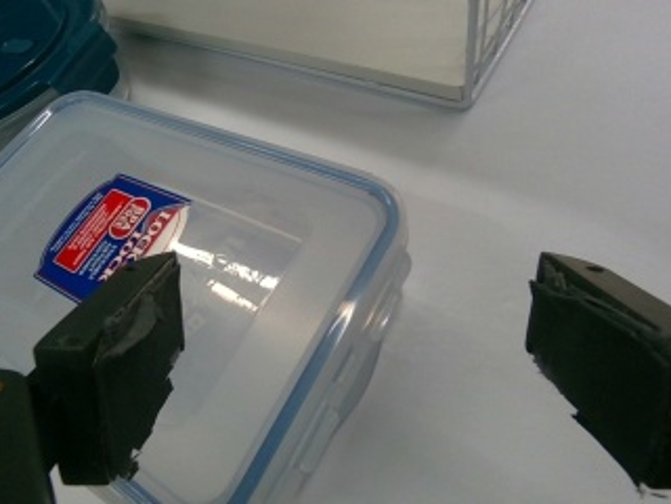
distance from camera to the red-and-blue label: 16.3 cm
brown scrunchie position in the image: no brown scrunchie in view
